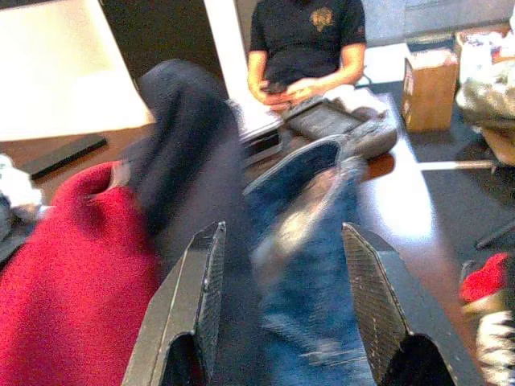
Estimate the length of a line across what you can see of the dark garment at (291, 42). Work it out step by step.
Physical span ≈ 42.1 cm
Endpoints: (251, 42), (364, 42)
Apparent span = 364 − 251 = 113 px
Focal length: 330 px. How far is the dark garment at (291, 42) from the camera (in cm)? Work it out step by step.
Distance from the camera = focal length × physical span / apparent span = 330 × 42.1 / 113 = 122.9 cm
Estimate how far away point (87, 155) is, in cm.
68.6
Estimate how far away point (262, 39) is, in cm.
124.4
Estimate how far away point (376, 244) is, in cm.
9.2
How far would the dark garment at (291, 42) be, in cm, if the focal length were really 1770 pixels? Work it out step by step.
Distance from the camera = focal length × physical span / apparent span = 1770 × 42.1 / 113 = 659.4 cm
